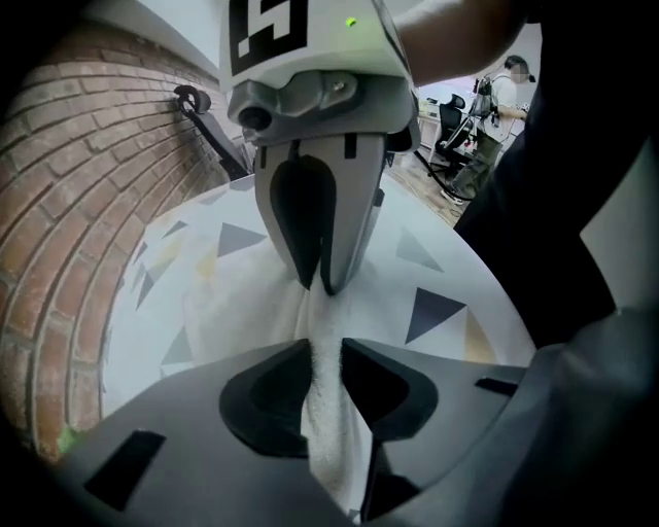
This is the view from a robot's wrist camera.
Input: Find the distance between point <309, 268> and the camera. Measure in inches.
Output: 4.9 in.
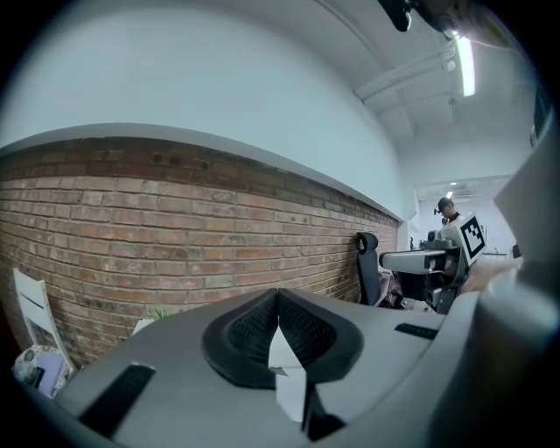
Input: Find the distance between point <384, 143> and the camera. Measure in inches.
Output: 54.6 in.
